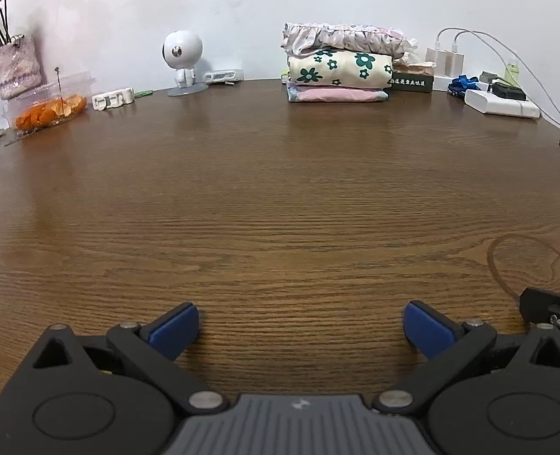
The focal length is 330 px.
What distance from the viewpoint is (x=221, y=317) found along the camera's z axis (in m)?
0.163

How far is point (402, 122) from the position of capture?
0.391m

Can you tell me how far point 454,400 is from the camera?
0.053 m

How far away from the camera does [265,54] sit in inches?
24.59

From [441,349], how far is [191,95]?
0.607 metres

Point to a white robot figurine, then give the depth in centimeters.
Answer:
(181, 63), 55.1 centimeters

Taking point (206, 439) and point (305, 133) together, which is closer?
point (206, 439)

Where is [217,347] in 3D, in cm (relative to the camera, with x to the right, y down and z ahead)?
(-3.1, 5.7, 14.7)

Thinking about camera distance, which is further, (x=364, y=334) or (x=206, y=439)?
(x=364, y=334)

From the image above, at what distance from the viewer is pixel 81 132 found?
18.48 inches

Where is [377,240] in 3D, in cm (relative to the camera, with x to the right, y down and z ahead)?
(6.3, 0.9, 20.5)

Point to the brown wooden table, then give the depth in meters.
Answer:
(281, 202), 0.248 meters

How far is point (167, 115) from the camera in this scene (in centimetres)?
47.2

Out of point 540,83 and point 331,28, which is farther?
point 540,83

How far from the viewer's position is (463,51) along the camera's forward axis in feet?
1.841

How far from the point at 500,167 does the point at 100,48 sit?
0.835 m

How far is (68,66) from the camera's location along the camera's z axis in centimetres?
63.1

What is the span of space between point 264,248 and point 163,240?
0.072 metres

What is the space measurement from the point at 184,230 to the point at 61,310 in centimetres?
10.4
